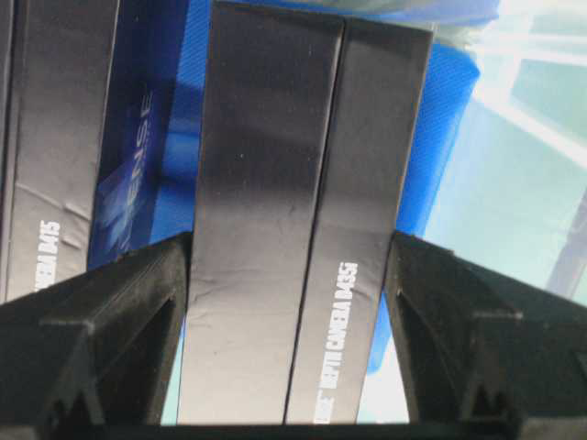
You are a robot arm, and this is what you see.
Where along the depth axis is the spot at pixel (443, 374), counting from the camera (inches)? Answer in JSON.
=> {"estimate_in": 4.9}
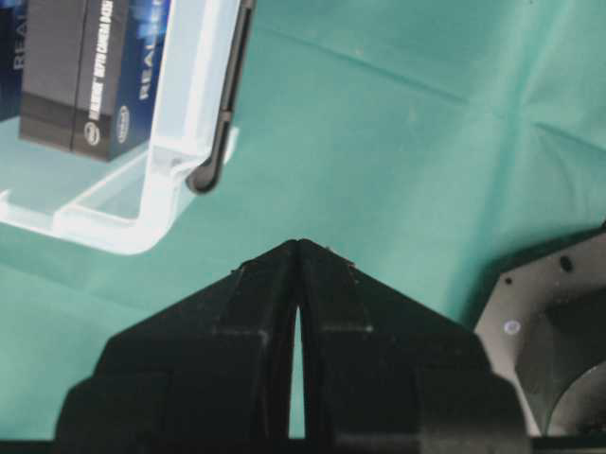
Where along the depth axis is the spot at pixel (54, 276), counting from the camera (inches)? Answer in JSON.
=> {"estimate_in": 19.4}
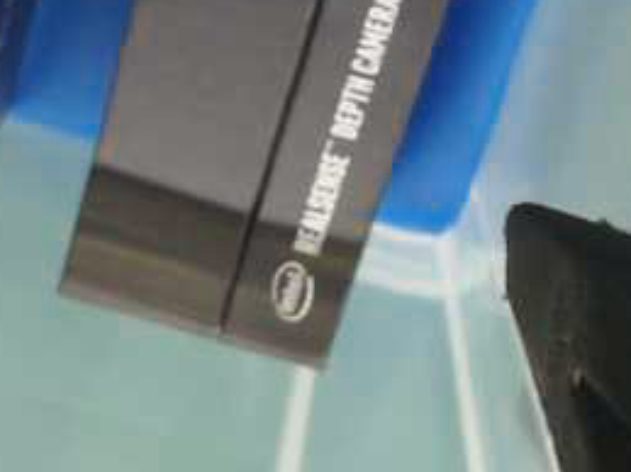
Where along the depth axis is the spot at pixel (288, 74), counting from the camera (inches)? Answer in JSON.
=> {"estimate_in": 10.8}
